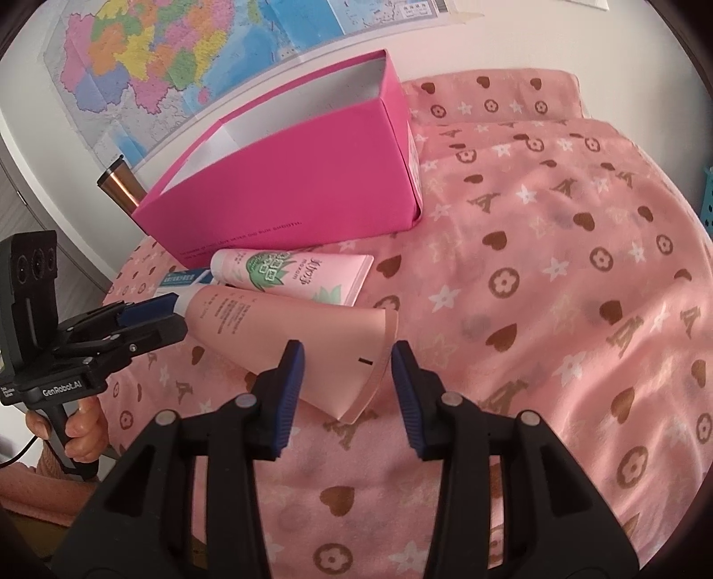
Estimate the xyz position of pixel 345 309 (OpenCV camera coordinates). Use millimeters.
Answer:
(0, 16, 139)

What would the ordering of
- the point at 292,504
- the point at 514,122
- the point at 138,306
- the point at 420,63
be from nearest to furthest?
the point at 292,504 → the point at 138,306 → the point at 514,122 → the point at 420,63

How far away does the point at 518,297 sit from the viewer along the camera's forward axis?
134 millimetres

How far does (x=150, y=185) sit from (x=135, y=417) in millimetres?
635

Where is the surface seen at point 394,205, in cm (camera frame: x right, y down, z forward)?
(3.5, -5.2, 18.9)

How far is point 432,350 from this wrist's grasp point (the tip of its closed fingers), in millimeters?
47

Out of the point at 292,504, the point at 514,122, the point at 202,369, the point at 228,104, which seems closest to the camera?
the point at 292,504

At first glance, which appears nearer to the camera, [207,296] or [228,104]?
[207,296]

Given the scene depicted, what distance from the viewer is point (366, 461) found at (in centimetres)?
11.2

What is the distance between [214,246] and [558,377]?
301 millimetres

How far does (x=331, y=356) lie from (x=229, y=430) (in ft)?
0.215

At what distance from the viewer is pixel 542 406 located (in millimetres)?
91

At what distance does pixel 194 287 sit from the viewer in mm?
190

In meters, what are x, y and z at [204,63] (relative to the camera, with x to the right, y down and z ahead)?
(-0.242, -0.370, 0.311)

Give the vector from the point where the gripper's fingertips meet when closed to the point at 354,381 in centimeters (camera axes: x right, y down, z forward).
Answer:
(0.3, 1.0, -1.2)

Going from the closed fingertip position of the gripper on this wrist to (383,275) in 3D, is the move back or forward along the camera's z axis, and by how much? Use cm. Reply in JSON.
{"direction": "forward", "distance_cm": 5.8}

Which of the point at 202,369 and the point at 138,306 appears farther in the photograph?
the point at 202,369

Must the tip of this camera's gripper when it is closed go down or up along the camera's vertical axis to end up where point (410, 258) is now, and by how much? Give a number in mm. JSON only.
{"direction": "up", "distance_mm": 51}

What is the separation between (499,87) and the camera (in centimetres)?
25.8

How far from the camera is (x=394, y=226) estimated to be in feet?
0.673

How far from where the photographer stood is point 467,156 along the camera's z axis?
22.8 cm

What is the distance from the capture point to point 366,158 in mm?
160

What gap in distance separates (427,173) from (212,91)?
41.1 cm

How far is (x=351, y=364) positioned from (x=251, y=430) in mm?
60

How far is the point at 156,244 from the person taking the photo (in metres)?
0.443

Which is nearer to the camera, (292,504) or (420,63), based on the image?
(292,504)

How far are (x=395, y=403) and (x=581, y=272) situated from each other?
0.450 feet
